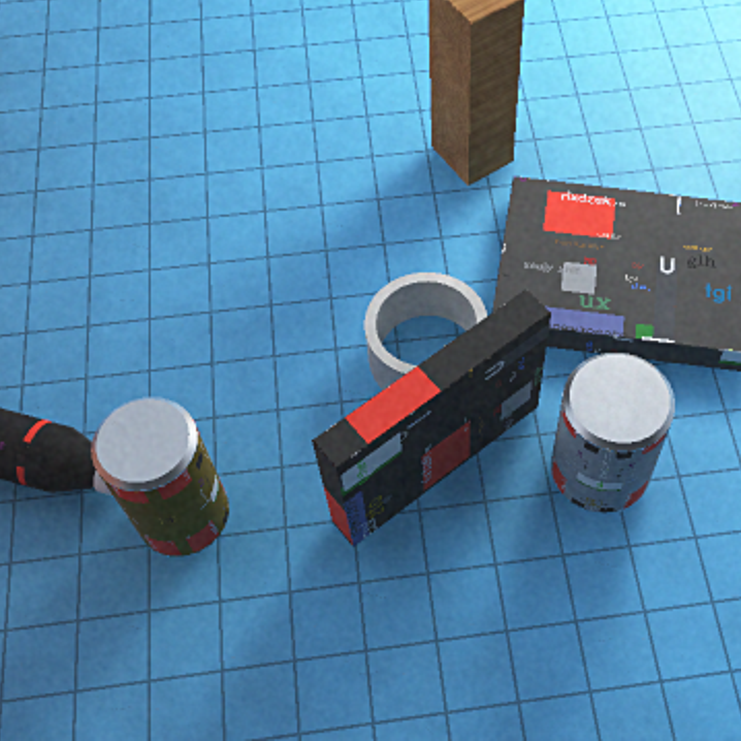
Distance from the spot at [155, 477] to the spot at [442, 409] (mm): 185
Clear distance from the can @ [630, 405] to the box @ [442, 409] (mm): 31
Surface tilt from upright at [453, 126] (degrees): 0
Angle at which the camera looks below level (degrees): 60
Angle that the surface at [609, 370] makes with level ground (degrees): 0
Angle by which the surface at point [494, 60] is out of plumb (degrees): 0
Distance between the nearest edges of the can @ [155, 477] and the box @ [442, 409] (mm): 74
